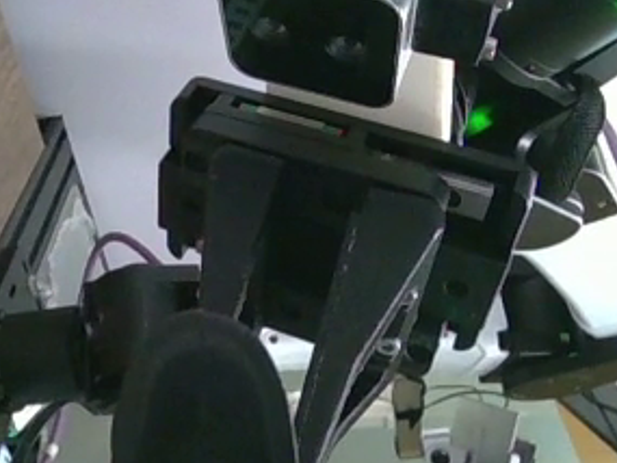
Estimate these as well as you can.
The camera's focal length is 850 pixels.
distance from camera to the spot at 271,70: 0.212 meters.
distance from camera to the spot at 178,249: 0.281 meters.
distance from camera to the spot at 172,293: 0.538 meters.
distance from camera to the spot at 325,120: 0.237 meters.
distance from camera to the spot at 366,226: 0.211 meters.
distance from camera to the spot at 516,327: 0.566 meters.
